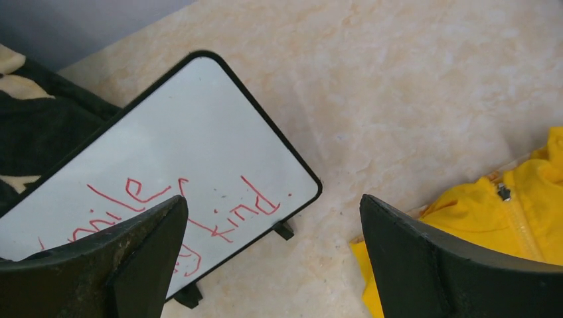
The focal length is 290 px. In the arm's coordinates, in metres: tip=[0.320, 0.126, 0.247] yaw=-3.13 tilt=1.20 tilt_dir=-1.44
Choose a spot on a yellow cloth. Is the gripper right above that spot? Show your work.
Yellow cloth: pixel (514, 226)
Going straight down, the gripper lands at: (332, 231)
Gap right in the image ≈ 0.180 m
Gap up in the image ≈ -0.003 m
Image right, in the arm's axes = (cos(yaw), sin(yaw)) = (cos(-3.13), sin(-3.13)) = (-1.000, -0.012)
Image up, in the arm's axes = (-sin(yaw), cos(yaw)) = (0.012, -1.000)
Move = gap right × image right + gap up × image up = 0.180 × (-1.000, -0.012) + (-0.003) × (0.012, -1.000) = (-0.180, 0.001) m
Goal = tip + move = (0.320, 0.126) + (-0.180, 0.001) = (0.140, 0.127) m
Distance to move = √((-0.180)² + 0.001²) = 0.180 m
Lined up (within 0.02 m)? 0.180 ≥ 0.02, so no
